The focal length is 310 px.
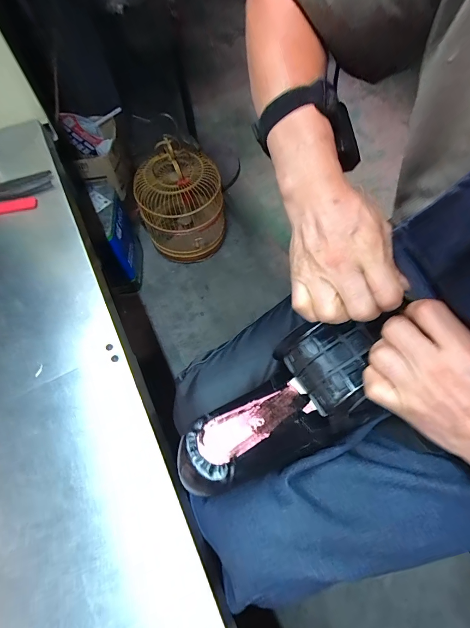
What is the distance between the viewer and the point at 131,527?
0.343 metres

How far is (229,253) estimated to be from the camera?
1421 millimetres

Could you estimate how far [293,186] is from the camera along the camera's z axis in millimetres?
283

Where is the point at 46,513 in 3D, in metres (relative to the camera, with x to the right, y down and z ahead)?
(-0.213, 0.224, 0.349)

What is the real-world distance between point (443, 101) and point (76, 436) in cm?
47.6

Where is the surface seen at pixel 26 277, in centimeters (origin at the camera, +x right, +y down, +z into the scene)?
(-33.0, -5.8, 49.1)

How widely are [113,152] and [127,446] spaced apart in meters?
1.167

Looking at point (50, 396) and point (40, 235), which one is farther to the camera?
point (40, 235)

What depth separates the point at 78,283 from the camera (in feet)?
1.609

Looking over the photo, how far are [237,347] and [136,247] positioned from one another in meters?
0.976

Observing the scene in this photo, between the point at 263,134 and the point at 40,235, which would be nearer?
the point at 263,134

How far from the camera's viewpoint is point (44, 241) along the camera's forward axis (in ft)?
1.694

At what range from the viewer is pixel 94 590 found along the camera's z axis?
1.036 ft

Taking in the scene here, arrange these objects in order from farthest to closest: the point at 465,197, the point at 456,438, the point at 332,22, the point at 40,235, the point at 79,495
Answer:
the point at 40,235 → the point at 79,495 → the point at 332,22 → the point at 456,438 → the point at 465,197

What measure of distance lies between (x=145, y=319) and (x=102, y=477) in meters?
0.963

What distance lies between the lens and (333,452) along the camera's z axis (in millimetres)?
318

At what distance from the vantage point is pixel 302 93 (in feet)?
0.925

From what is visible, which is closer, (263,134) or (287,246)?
(263,134)

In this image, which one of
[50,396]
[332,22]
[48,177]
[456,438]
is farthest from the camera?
[48,177]

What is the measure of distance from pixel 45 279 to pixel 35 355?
127mm

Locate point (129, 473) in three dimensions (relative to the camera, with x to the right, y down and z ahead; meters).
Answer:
(-0.126, 0.190, 0.369)

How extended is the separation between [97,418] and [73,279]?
0.229 meters

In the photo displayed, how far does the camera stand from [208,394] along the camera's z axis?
1.218 feet
